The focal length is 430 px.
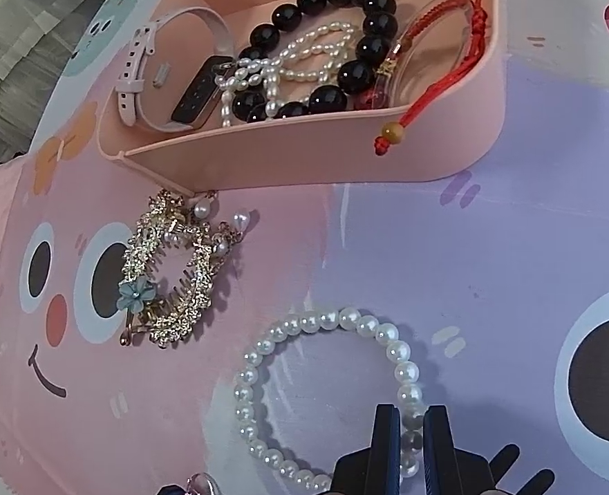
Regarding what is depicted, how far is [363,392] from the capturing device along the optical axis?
0.139 m

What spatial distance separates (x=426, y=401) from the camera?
0.419 feet

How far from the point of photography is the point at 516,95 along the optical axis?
0.143 m

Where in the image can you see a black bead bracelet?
[374,48]

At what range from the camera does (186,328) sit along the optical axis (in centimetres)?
17.8

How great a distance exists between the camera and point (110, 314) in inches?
8.63

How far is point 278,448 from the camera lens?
14.9 centimetres

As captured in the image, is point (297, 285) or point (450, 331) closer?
point (450, 331)

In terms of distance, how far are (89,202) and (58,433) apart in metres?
0.150

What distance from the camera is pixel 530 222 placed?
0.418 ft

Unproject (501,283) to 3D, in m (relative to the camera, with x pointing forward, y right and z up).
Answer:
(0.127, 0.063, -0.011)

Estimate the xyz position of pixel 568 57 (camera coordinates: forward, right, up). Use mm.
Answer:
(137, 100, 84)

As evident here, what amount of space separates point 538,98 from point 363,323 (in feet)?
0.355

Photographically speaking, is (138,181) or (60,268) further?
(60,268)

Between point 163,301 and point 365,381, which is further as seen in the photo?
point 163,301

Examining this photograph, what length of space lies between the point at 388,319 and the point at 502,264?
1.70 inches

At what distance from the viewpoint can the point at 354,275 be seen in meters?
0.153

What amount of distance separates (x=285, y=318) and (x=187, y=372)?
0.057m
